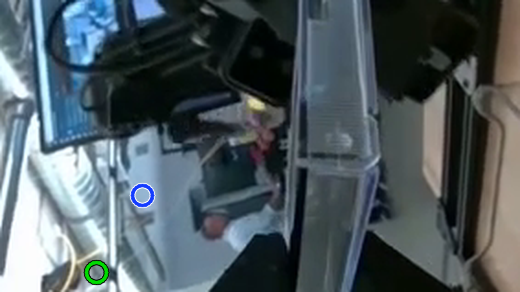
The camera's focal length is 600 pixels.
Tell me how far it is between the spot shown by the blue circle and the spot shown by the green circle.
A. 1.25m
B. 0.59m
B
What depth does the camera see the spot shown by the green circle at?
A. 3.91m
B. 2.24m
A
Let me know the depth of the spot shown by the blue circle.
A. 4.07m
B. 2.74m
A
